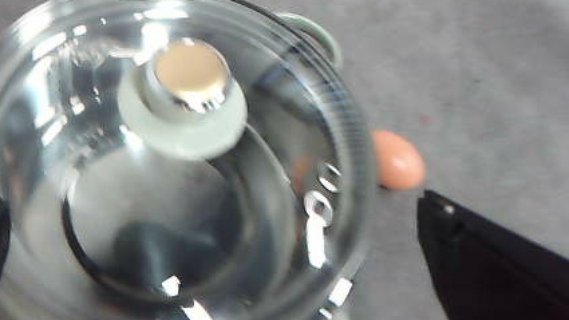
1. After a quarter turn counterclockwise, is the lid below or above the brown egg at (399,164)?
Below.
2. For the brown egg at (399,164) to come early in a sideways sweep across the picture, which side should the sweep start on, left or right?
Right.
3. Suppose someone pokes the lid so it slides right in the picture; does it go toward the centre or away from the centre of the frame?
Toward the centre.
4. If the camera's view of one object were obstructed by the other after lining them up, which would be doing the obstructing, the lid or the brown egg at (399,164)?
The lid.
